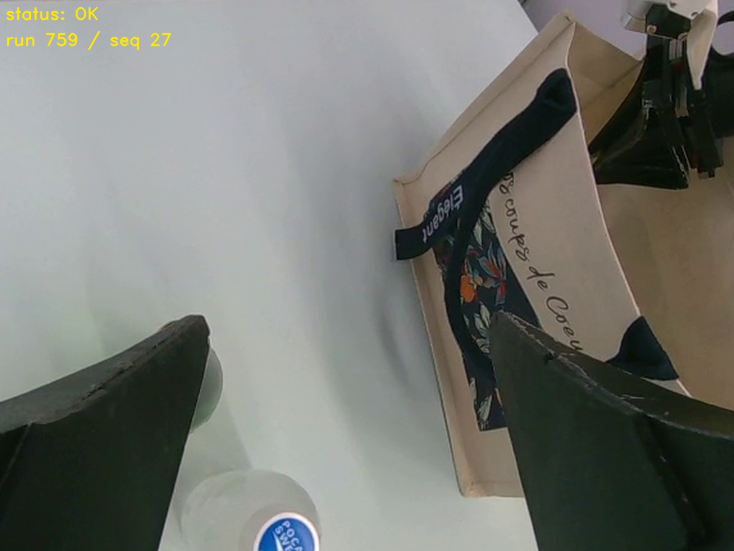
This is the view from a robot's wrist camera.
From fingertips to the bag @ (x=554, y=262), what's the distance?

23.4 centimeters

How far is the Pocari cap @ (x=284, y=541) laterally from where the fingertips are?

2.7 centimeters to the left

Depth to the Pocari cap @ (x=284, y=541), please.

21.3 centimeters

